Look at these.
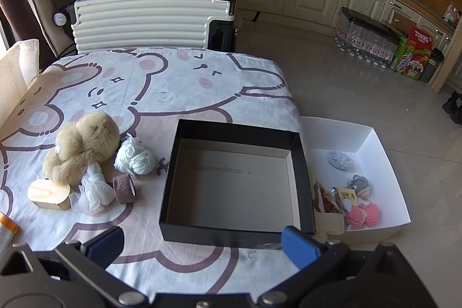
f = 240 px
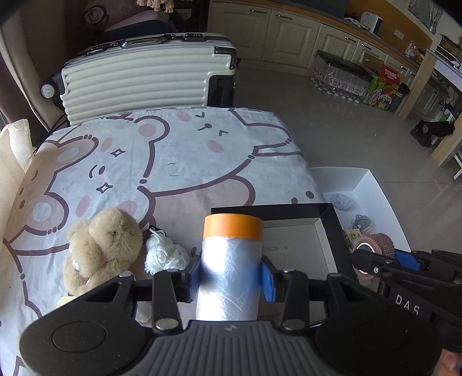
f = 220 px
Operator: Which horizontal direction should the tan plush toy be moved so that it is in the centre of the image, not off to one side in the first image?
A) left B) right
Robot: B) right
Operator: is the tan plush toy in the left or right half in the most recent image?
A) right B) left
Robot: B) left
